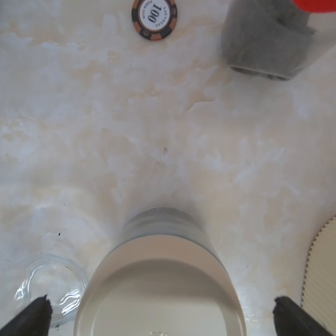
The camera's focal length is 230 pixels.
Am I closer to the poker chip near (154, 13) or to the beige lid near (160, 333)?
beige lid
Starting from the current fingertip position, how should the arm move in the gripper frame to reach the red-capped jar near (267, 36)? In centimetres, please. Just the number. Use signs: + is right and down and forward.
+5.9, -9.8, +8.8
